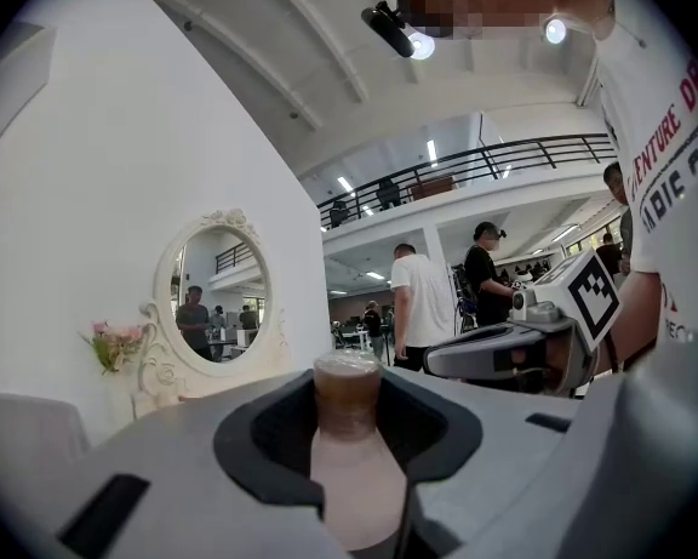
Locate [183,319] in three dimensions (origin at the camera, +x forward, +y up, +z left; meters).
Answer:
(0.505, -0.143, 0.587)

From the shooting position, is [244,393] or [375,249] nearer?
[244,393]

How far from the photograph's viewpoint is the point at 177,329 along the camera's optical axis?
1.493 feet

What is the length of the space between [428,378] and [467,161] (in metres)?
4.413

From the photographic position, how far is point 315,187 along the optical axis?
519.4 cm

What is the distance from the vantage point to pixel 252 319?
0.800 metres

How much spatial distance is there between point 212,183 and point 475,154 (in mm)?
4254

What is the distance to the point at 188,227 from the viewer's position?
0.535 metres

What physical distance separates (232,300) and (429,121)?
16.491 ft

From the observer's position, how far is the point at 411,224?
9.726 feet

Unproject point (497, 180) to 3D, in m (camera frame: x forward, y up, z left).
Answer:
(2.305, 1.603, -2.413)

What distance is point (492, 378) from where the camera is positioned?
0.401 feet

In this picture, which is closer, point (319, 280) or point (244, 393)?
point (244, 393)

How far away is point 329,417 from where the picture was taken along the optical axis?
91 mm

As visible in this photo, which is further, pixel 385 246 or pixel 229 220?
pixel 385 246

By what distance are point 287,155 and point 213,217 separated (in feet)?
16.081

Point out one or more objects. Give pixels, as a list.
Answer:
- bottle [353, 469]

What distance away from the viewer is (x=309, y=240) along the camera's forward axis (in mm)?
1327
